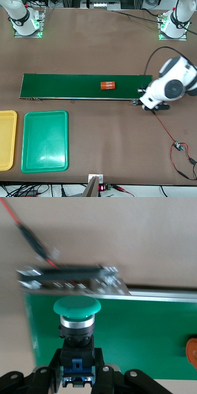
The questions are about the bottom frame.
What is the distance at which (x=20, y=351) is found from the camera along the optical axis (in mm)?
319

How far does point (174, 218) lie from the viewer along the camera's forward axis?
225 mm

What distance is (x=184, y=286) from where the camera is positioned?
10.75 inches

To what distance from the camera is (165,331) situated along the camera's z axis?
22.5 centimetres

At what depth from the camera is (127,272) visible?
0.838ft

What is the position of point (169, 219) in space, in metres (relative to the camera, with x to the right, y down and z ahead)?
(0.098, -0.106, 0.225)

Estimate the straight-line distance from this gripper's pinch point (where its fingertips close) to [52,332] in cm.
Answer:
7.1

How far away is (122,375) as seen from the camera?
117 millimetres

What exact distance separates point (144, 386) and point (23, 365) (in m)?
0.325

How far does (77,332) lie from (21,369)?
0.300 m

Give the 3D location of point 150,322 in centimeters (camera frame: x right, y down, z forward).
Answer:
(7.0, 3.6, 21.7)

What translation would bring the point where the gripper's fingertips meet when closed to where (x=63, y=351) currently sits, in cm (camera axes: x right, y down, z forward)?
(-0.8, -1.9, -3.6)

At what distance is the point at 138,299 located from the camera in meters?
0.200

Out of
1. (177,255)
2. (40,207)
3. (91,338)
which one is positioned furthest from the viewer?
(177,255)

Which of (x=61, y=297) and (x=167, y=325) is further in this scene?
(x=167, y=325)

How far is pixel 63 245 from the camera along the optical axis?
231mm

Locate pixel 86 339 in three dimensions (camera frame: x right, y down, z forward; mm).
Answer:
(-10, 36, 130)

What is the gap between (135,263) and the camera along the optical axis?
250mm

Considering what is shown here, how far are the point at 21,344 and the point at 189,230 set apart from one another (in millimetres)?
351

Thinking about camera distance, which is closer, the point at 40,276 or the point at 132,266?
the point at 40,276

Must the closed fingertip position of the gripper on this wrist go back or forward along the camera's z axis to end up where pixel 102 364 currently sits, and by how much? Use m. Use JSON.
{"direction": "back", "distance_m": 0.036}

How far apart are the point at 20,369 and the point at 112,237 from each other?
33.4 centimetres

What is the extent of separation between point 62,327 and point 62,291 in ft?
0.249

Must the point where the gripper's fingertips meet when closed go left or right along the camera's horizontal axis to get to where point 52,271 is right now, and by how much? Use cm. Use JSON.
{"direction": "left", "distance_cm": 3.8}

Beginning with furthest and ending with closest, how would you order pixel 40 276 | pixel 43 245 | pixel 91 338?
pixel 43 245, pixel 40 276, pixel 91 338

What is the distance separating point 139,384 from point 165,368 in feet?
0.616

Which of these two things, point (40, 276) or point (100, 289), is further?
point (100, 289)
